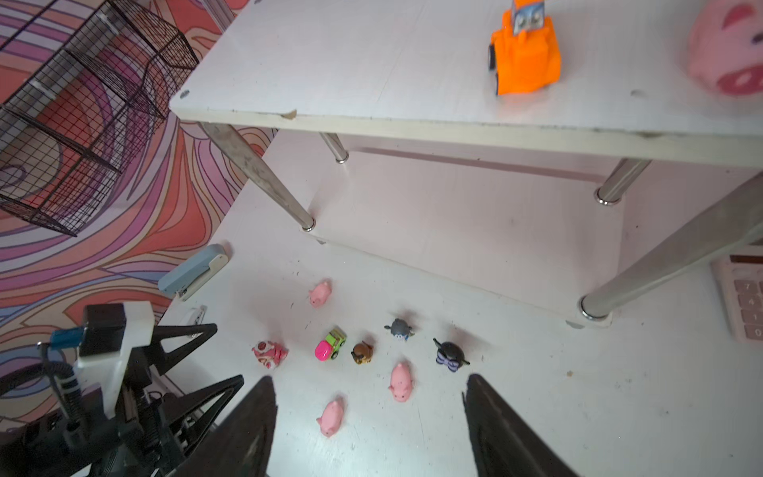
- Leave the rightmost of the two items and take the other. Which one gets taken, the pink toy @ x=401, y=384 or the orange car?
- the pink toy
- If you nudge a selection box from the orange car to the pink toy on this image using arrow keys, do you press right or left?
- left
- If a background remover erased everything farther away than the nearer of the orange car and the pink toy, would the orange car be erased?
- no
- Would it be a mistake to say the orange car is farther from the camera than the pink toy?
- yes
